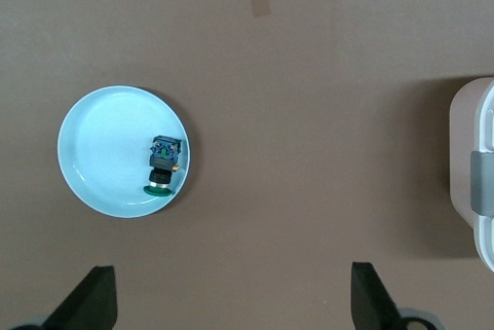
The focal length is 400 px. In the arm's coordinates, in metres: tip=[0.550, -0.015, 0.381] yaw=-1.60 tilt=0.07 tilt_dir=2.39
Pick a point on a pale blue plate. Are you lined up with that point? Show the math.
Pale blue plate: at (108, 132)
Where the gripper would land: (267, 124)
Error right in the picture ≈ -0.225 m
Error up in the picture ≈ -0.008 m
Picture right, in the arm's axes = (cos(yaw), sin(yaw)) = (cos(-1.60), sin(-1.60)) = (-0.029, -1.000)
Picture up, in the arm's axes = (-sin(yaw), cos(yaw)) = (1.000, -0.029)
Move = error right * picture right + error up * picture up = -0.225 * (-0.029, -1.000) + (-0.008) * (1.000, -0.029) = (-0.001, 0.225) m
New position = tip + move = (0.550, -0.015) + (-0.001, 0.225) = (0.549, 0.210) m
Length of the move = sqrt((-0.001)^2 + 0.225^2) = 0.225 m
Lined up (within 0.02 m)? 0.225 >= 0.02, so no
